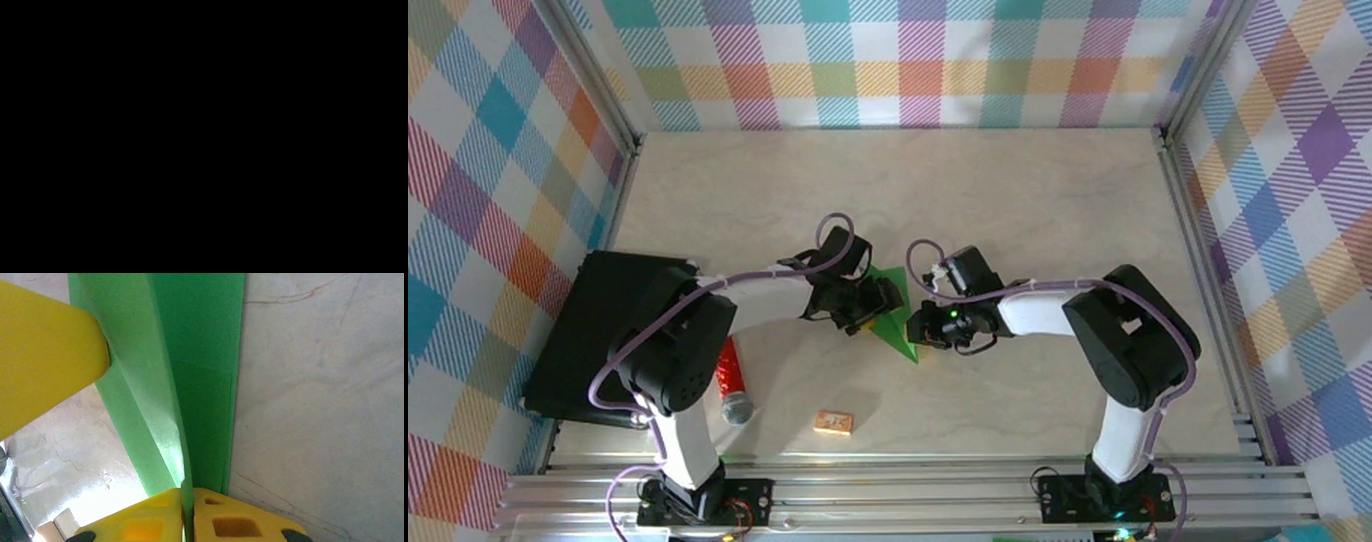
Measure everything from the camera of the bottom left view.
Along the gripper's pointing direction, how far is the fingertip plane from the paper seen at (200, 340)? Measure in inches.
0.3
